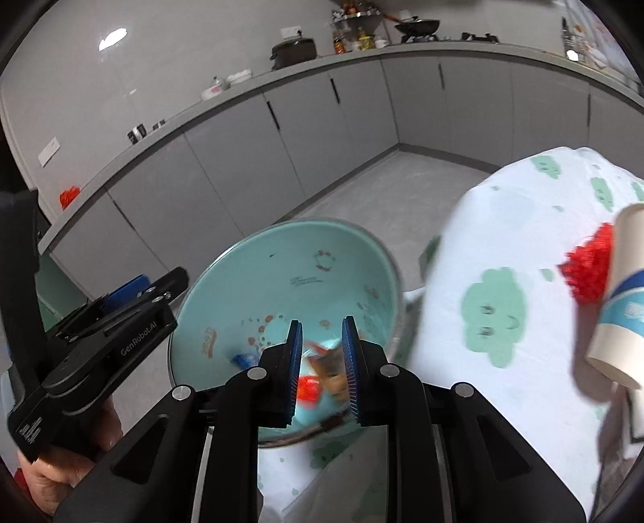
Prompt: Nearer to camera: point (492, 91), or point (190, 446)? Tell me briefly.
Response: Point (190, 446) is nearer the lens.

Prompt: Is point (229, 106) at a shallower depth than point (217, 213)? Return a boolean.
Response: true

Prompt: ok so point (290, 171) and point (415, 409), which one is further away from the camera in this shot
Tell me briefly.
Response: Point (290, 171) is the more distant one.

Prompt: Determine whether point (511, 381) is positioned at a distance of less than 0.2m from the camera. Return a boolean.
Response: true

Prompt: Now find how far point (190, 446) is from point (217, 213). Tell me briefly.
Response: Roughly 1.124m in a straight line.

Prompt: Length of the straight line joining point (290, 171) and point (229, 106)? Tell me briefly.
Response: Around 0.456m, point to point.

